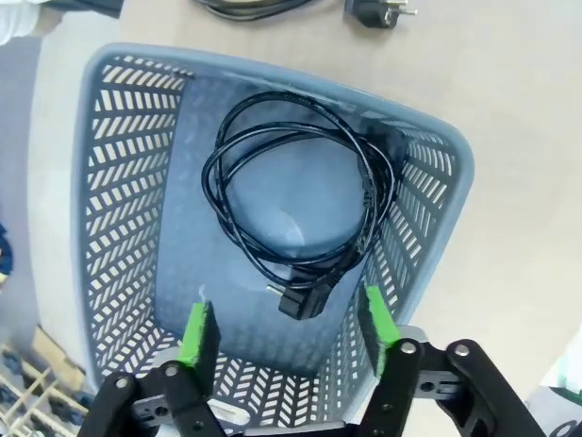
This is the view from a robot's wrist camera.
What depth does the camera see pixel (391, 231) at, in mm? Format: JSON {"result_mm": 252}
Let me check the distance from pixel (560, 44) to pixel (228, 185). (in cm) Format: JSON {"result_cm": 34.1}
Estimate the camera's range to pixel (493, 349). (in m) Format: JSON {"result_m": 0.321}
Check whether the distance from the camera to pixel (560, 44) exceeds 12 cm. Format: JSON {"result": true}
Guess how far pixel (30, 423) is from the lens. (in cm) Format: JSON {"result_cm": 159.9}
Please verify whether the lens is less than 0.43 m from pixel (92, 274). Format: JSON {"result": true}
